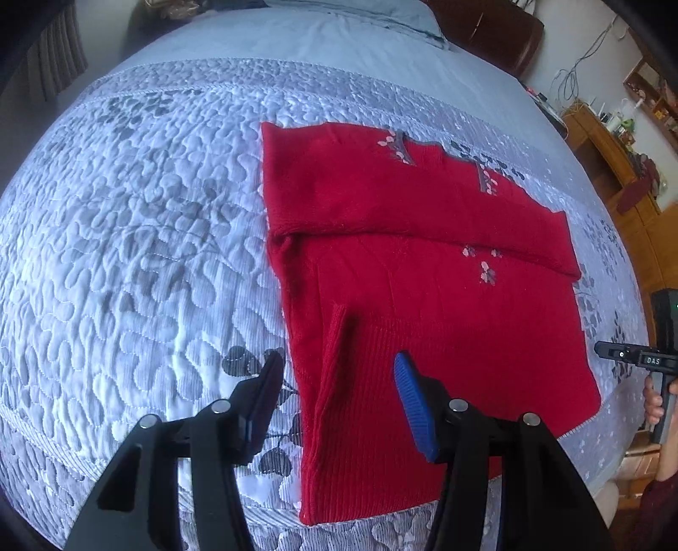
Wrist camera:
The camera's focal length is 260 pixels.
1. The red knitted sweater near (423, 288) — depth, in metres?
0.221
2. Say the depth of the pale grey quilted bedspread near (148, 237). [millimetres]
175
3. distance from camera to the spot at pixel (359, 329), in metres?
0.188
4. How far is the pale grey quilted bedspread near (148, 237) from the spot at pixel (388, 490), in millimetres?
268
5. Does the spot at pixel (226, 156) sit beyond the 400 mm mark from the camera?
no
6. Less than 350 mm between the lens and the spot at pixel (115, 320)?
yes
